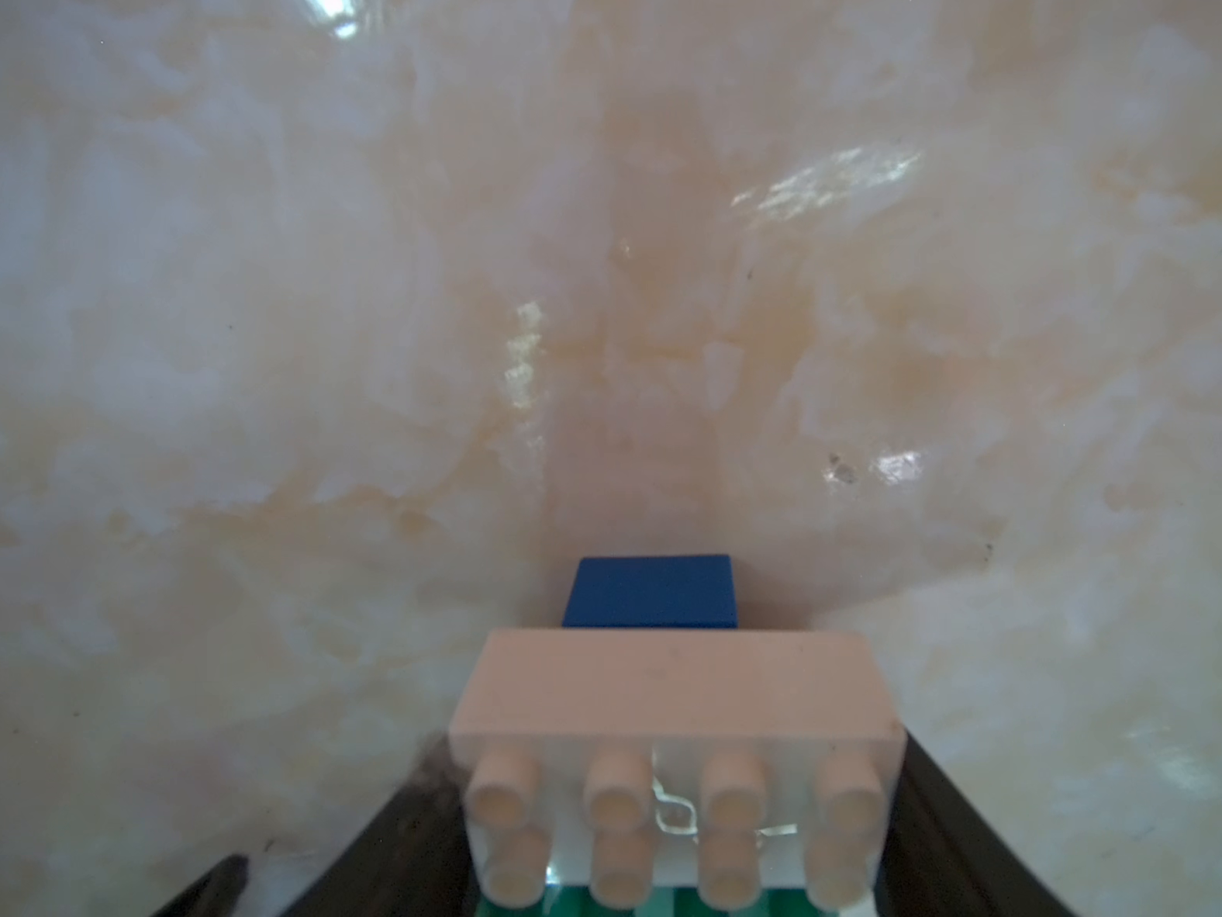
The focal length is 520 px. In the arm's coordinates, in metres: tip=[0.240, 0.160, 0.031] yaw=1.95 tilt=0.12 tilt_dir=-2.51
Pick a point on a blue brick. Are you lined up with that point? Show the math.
Blue brick: pixel (651, 589)
Going straight down, the gripper lands at: (666, 741)
Error right in the image ≈ -0.004 m
Error up in the image ≈ 0.021 m
Image right, in the arm's axes = (cos(yaw), sin(yaw)) = (cos(1.95), sin(1.95)) = (-0.370, 0.929)
Image up, in the arm's axes = (-sin(yaw), cos(yaw)) = (-0.929, -0.370)
Move = error right × image right + error up × image up = -0.004 × (-0.370, 0.929) + 0.021 × (-0.929, -0.370) = (-0.018, -0.011) m
Goal = tip + move = (0.240, 0.160) + (-0.018, -0.011) = (0.222, 0.149) m
Distance to move = √((-0.018)² + (-0.011)²) = 0.021 m
Lined up (within 0.02 m)? 0.021 ≥ 0.02, so no
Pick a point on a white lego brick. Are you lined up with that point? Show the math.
White lego brick: pixel (674, 735)
Going straight down, the gripper lands at: (666, 741)
Error right in the image ≈ 0.001 m
Error up in the image ≈ 0.023 m
Image right, in the arm's axes = (cos(yaw), sin(yaw)) = (cos(1.95), sin(1.95)) = (-0.370, 0.929)
Image up, in the arm's axes = (-sin(yaw), cos(yaw)) = (-0.929, -0.370)
Move = error right × image right + error up × image up = 0.001 × (-0.370, 0.929) + 0.023 × (-0.929, -0.370) = (-0.022, -0.008) m
Goal = tip + move = (0.240, 0.160) + (-0.022, -0.008) = (0.218, 0.152) m
Distance to move = √((-0.022)² + (-0.008)²) = 0.023 m
Lined up (within 0.02 m)? 0.023 ≥ 0.02, so no
